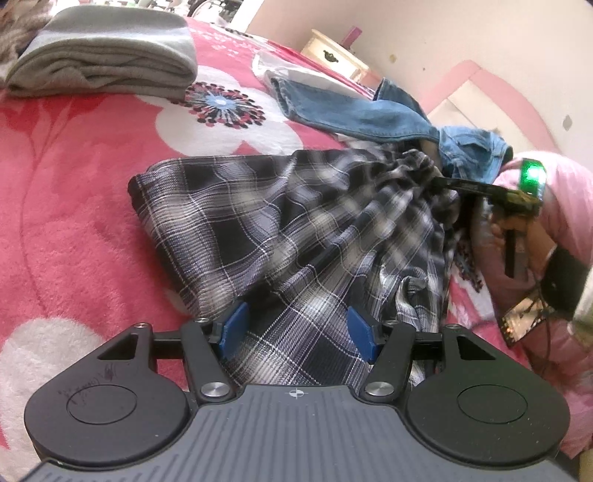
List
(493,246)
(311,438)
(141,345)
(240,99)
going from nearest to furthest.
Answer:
(311,438), (141,345), (240,99), (493,246)

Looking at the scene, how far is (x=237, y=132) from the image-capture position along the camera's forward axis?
26.9cm

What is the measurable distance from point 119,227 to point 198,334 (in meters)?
0.103

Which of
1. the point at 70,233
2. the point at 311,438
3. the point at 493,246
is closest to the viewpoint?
the point at 311,438

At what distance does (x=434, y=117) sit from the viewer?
3.839ft

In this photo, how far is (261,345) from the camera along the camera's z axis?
14.4 centimetres

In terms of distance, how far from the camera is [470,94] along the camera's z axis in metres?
1.026

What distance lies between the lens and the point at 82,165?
14.9 cm

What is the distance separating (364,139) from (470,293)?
29.9 centimetres

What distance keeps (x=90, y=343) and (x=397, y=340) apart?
13.4 cm

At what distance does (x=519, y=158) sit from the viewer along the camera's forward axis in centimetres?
37.5

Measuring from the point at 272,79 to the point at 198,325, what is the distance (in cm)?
44.0

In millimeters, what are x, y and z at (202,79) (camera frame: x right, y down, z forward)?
(-128, -223, 312)

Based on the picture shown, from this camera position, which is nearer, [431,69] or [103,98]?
[103,98]

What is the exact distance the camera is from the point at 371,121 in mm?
458

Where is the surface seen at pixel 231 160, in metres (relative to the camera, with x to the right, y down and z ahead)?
(-0.051, -0.064, 0.201)

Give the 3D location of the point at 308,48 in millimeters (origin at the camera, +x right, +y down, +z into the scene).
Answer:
(59, -1122, 1304)

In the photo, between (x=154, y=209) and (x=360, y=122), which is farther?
(x=360, y=122)

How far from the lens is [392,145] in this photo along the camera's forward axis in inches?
17.67

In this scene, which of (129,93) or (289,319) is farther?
(129,93)

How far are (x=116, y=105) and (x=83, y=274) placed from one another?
0.180m

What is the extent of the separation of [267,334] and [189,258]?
0.197 ft

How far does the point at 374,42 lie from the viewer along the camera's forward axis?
137.3 cm
